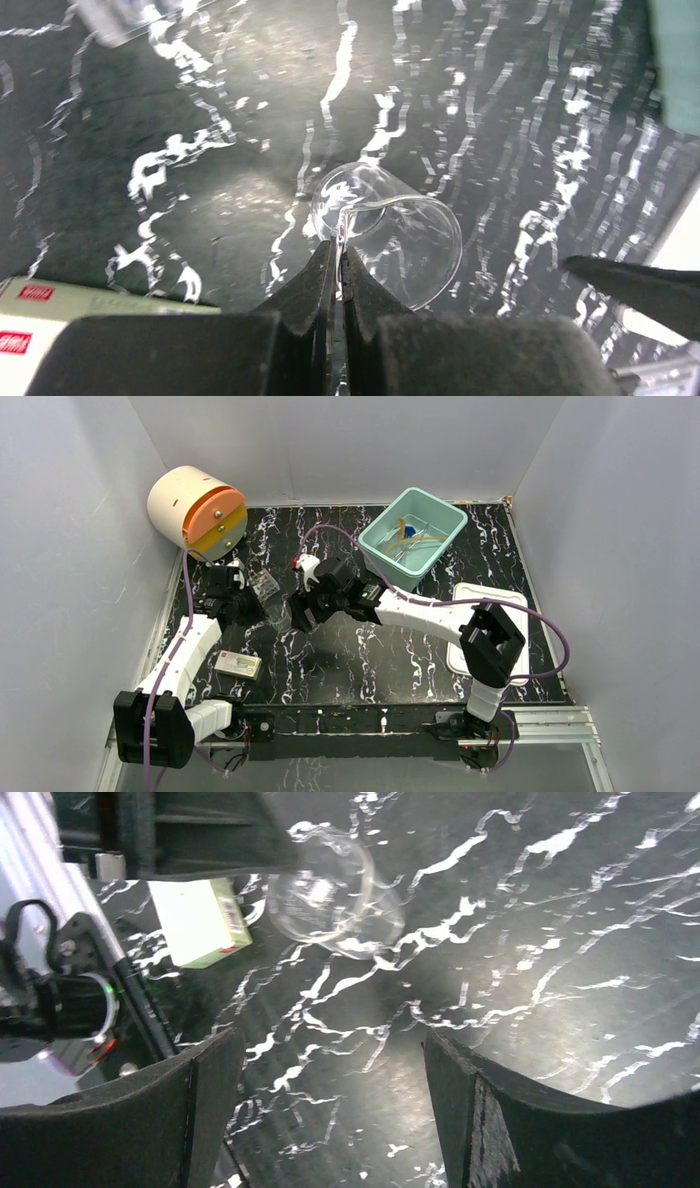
Where along the depth axis is the point at (602, 993), counting from the camera?
Answer: 9.1 inches
Report the point-to-point distance between the point at (158, 1133) and the packet at (207, 916).
Answer: 9.3 inches
In this picture, how far from the camera is the packet at (207, 916)?
Answer: 11.3 inches
In terms of distance from the camera, by what margin does the point at (450, 954) exceed the point at (158, 1133)?
Answer: 7.0 inches
What depth would a depth sensor at the camera report for the point at (505, 1003)?
Answer: 9.8 inches
Between the point at (450, 954) and the point at (602, 993), how far is it?
Answer: 3.9 inches
Please give distance of the point at (584, 1065) from the point at (277, 1009).
Answer: 9.0 inches
